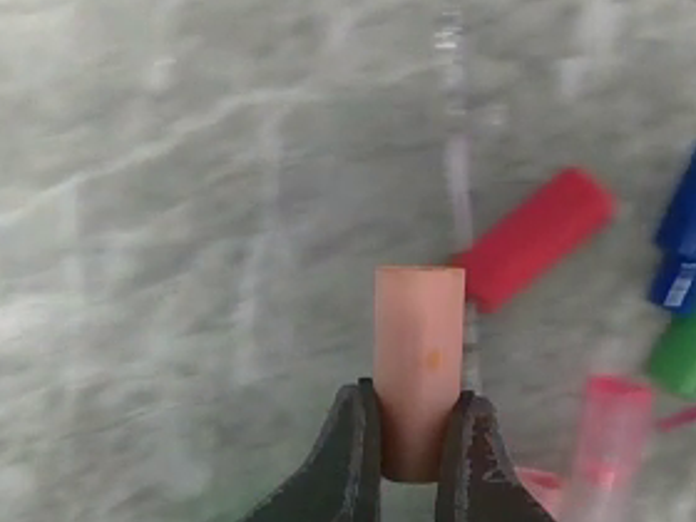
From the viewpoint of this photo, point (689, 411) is 19 centimetres away.
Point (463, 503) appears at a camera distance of 10 centimetres.
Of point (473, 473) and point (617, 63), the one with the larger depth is point (617, 63).
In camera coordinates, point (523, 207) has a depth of 18 centimetres.
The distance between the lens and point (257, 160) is 17 centimetres.
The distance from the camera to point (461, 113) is 18 centimetres.
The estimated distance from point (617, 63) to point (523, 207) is 3 centimetres.
